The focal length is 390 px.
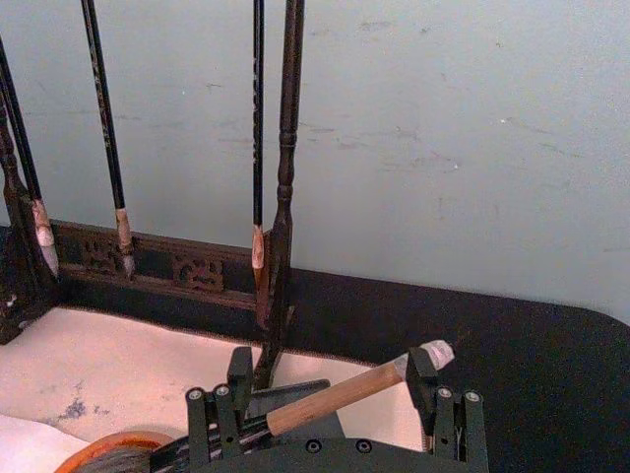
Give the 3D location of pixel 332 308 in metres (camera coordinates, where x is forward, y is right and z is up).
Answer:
(0.434, 0.022, -0.081)

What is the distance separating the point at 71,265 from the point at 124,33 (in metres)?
0.259

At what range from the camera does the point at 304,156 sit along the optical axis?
17.64 inches

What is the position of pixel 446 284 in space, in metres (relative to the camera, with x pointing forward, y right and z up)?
(0.485, 0.168, -0.059)

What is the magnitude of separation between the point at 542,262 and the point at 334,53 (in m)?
0.335

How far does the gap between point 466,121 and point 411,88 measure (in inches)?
2.61

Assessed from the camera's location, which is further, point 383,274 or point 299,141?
point 383,274

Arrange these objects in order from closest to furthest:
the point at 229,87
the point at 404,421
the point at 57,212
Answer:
the point at 404,421 < the point at 229,87 < the point at 57,212

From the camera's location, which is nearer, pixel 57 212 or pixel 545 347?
pixel 545 347

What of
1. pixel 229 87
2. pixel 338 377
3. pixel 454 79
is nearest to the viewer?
pixel 338 377

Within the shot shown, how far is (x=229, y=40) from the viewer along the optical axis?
16.03 inches

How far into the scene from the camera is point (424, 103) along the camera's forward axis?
0.400m

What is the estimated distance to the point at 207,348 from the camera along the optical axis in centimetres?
36.8

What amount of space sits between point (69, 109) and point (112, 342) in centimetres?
30.2

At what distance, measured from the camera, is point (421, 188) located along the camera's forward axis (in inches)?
17.30

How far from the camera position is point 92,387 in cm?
32.4

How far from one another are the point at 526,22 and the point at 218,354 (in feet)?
1.372

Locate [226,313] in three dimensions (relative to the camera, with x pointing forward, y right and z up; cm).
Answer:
(40.7, -9.0, -8.1)

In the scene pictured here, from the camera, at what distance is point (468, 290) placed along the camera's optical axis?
48.3 centimetres

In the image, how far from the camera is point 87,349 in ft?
1.177

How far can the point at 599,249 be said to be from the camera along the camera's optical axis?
1.423 ft

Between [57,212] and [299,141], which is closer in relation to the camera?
[299,141]

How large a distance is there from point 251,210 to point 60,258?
212 millimetres
